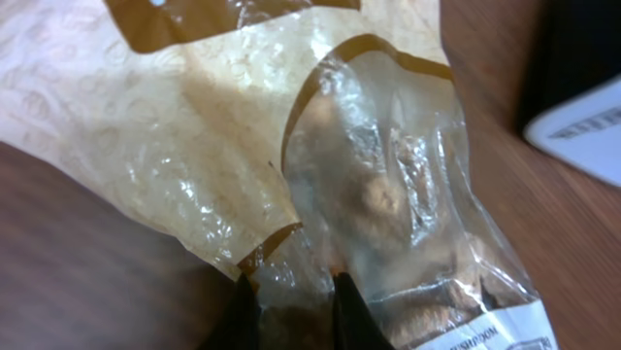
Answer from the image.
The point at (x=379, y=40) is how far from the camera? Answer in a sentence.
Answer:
The depth is 11.4 cm.
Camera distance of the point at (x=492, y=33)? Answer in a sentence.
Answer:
The camera is 14.8 cm from the point at (x=492, y=33).
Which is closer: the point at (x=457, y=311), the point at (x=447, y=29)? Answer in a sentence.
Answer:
The point at (x=457, y=311) is nearer.
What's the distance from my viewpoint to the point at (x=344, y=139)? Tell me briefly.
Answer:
Around 10.6 cm.
